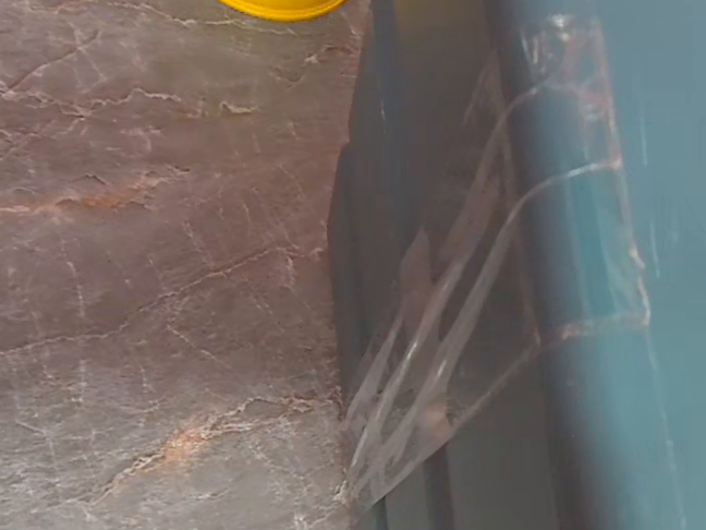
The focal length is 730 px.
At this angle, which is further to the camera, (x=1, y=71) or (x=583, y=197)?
(x=1, y=71)

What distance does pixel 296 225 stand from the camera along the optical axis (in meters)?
0.35

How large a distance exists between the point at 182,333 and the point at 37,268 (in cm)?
5.6

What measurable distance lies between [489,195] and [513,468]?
1.66 inches

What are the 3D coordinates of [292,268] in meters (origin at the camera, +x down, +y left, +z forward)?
(0.004, 0.022, 0.340)

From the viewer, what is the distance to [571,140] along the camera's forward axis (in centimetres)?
10.8

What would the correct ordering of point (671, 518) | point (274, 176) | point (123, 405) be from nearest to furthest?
1. point (671, 518)
2. point (123, 405)
3. point (274, 176)

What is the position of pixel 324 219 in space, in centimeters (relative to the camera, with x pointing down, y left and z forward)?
(-1.7, 0.9, 35.0)

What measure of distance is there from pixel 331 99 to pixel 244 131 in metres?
0.04

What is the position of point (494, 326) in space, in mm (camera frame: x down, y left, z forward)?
(10, -24, 120)

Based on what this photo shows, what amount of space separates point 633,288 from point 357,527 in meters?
0.21

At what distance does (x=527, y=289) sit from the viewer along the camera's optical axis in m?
0.11

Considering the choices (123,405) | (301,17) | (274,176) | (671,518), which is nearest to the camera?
(671,518)

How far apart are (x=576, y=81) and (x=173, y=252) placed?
247 mm

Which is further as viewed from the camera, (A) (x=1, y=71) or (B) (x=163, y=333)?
(A) (x=1, y=71)

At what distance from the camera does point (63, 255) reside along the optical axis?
1.081 ft

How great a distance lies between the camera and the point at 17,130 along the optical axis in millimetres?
347

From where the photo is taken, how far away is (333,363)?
0.33 meters

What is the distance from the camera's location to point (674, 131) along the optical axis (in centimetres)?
11.6

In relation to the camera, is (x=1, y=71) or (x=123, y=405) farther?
(x=1, y=71)

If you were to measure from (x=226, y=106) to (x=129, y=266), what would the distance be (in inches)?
3.22

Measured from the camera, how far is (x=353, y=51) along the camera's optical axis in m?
0.39

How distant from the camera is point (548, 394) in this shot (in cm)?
9.9
